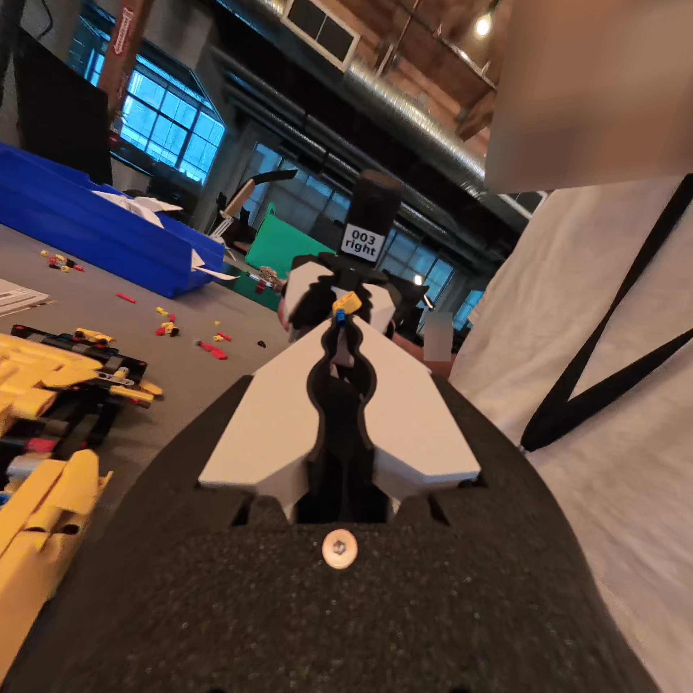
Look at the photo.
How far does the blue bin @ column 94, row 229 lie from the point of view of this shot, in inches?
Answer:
Somewhere near 17.0 in.
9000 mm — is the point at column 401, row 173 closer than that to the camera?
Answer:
Yes.
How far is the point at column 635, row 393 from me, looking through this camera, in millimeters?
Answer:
The depth is 183 mm.
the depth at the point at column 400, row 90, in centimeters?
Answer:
I'd say 305.8 cm.
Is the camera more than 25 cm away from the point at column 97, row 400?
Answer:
No.
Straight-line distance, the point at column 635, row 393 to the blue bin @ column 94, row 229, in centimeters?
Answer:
64.4 cm or so.
